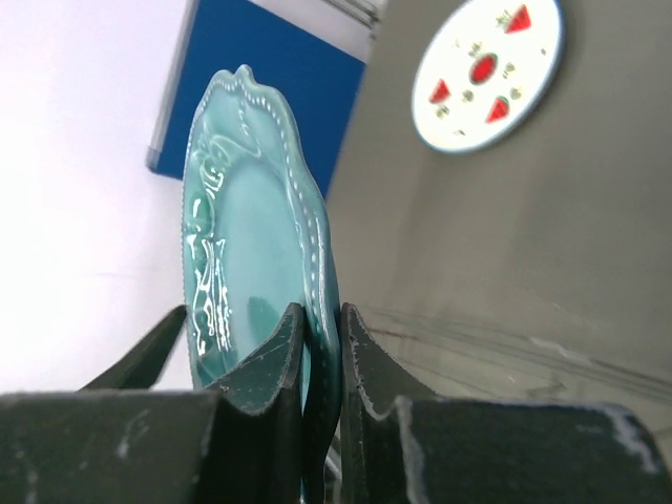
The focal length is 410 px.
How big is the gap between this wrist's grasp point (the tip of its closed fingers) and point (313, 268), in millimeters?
28

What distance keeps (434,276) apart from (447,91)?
24.5 cm

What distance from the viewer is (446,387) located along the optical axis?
0.476 meters

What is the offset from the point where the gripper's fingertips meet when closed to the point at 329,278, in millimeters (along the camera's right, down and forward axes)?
(2, -13, -23)

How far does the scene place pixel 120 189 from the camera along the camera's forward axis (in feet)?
2.173

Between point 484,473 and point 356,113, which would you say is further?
point 356,113

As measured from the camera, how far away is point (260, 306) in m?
0.197

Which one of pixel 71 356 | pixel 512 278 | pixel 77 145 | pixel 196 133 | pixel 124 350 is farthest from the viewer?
pixel 124 350

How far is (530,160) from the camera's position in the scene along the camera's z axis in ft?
1.432

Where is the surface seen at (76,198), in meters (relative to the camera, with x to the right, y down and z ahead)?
(-0.405, -0.088, 0.634)

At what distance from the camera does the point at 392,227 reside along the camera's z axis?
0.599 m

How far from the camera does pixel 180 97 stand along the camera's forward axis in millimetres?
590

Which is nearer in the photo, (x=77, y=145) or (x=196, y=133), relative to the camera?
(x=196, y=133)

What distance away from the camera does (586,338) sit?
1.193ft

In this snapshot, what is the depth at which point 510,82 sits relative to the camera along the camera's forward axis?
0.462m

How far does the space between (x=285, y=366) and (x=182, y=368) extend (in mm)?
802

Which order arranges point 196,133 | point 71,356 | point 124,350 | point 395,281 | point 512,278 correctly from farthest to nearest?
1. point 124,350
2. point 71,356
3. point 395,281
4. point 512,278
5. point 196,133

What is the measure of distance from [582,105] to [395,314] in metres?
0.325

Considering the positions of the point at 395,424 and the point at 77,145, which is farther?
the point at 77,145

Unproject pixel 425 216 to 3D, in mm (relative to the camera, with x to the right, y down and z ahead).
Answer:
(120, -51, 549)

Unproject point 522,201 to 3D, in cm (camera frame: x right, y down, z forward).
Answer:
(19.9, -5.8, 43.7)

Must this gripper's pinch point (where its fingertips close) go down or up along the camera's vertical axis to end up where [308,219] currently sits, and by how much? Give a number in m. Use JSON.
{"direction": "up", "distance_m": 0.031}

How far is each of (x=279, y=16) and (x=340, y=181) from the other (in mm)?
274

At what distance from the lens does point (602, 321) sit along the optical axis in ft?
1.167

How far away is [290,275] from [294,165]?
0.175 feet

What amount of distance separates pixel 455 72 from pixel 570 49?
0.484ft

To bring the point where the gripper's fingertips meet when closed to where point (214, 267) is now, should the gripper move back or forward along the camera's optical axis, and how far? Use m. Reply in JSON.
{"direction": "forward", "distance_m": 0.081}
